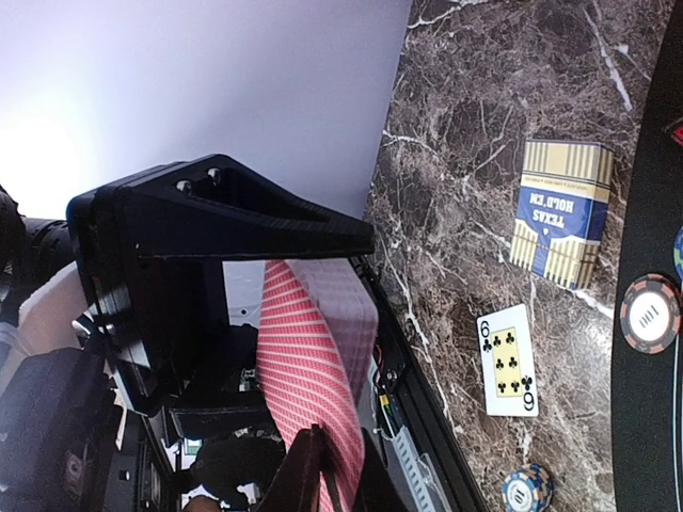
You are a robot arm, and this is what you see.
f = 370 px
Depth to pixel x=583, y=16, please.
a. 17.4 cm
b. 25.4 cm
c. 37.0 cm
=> a
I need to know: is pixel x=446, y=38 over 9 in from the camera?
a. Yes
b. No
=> a
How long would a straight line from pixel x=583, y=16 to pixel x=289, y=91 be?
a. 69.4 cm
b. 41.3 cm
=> b
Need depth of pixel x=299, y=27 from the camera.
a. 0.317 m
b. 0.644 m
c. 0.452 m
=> c
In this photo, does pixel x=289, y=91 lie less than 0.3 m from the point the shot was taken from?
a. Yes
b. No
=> b
